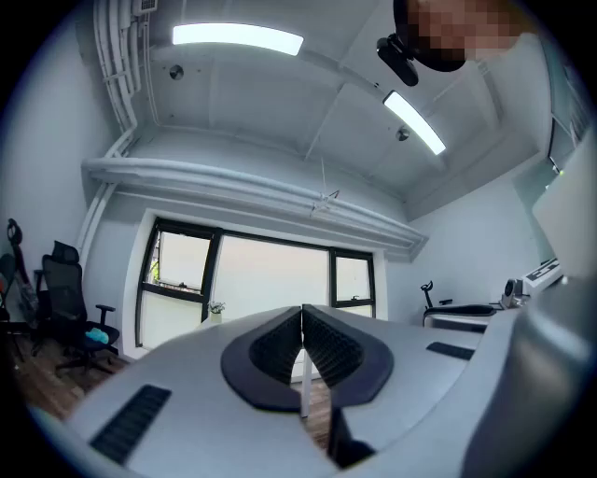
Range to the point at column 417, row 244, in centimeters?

Estimated at 251.3 centimeters.

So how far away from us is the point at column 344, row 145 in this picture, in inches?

It's about 79.4 inches away.

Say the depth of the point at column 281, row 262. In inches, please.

I'd say 76.0 inches.

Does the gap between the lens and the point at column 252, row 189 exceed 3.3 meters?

No

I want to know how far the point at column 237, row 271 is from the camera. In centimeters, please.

The point at column 237, row 271 sits about 168.7 centimeters away.

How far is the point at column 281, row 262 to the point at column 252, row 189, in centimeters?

It comes to 103.8 centimeters.

